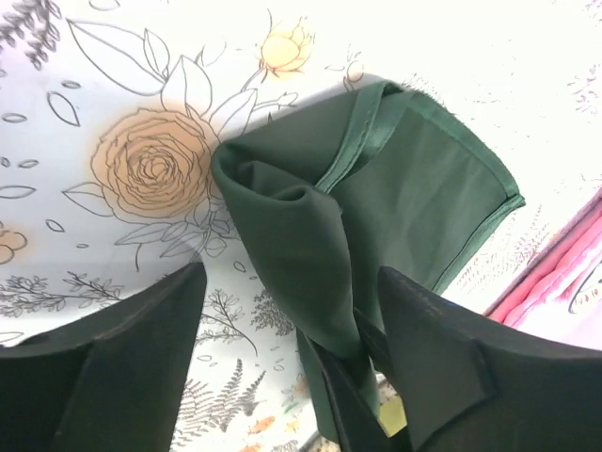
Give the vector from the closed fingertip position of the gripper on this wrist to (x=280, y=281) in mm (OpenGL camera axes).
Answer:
(-4, -2, 6)

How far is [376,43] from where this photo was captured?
13.1 cm

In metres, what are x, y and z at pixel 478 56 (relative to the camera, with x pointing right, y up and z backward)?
(0.081, 0.076, -0.159)

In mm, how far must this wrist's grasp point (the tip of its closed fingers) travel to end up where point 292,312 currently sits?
18

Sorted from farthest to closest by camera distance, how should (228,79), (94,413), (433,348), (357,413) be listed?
(357,413) → (228,79) → (433,348) → (94,413)

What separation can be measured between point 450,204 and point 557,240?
0.21 metres

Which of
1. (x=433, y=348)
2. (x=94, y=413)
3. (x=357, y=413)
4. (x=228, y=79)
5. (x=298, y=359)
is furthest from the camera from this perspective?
(x=298, y=359)

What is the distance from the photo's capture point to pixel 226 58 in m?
0.11

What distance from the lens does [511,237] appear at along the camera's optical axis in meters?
0.29

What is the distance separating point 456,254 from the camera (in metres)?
0.25

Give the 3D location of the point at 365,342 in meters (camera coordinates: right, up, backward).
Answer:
(0.034, -0.053, -0.173)

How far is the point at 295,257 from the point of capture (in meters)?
0.14

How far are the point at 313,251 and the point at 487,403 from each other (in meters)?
0.08

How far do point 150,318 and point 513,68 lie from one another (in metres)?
0.19

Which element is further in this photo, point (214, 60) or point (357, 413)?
point (357, 413)

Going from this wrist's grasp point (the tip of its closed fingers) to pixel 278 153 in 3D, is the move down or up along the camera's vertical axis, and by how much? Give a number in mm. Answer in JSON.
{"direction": "up", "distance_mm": 45}

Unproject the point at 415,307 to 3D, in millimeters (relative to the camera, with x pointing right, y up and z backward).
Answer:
(35, -22, -105)

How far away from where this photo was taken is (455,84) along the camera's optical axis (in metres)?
0.16

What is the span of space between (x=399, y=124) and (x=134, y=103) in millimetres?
105

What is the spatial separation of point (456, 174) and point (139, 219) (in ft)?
0.53

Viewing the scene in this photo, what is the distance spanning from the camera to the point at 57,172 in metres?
0.10

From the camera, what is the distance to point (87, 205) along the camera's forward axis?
0.374 feet

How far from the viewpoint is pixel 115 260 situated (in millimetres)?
130

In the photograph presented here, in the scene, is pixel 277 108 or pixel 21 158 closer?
pixel 21 158

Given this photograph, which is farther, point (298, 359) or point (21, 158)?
point (298, 359)

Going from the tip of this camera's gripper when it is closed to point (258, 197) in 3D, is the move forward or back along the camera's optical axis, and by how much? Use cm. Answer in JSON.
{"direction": "back", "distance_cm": 2.7}

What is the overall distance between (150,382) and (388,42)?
135 millimetres
